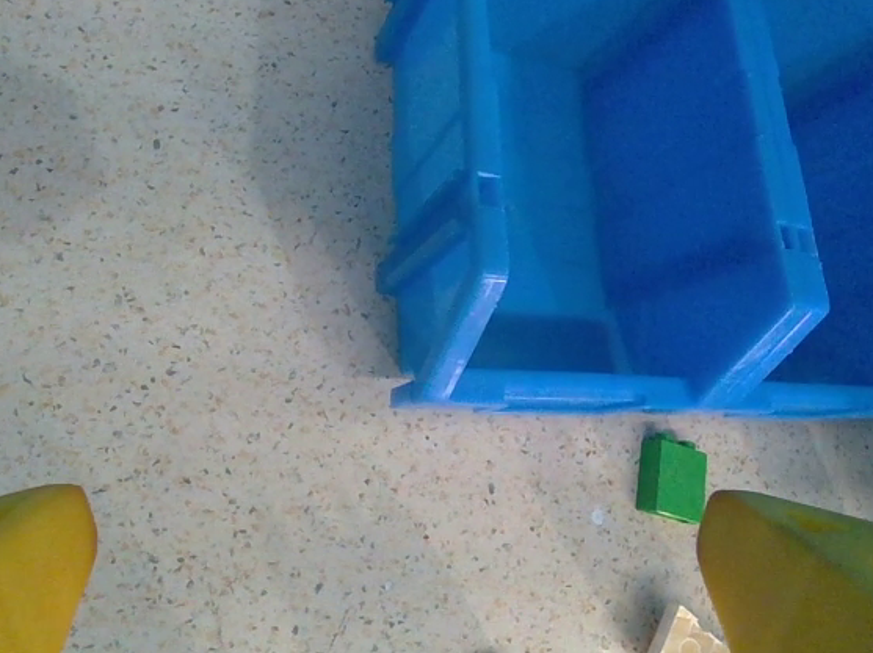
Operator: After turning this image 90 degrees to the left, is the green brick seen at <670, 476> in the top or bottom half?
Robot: Top
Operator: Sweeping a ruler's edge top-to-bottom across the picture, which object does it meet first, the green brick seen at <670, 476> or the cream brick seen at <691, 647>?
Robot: The green brick
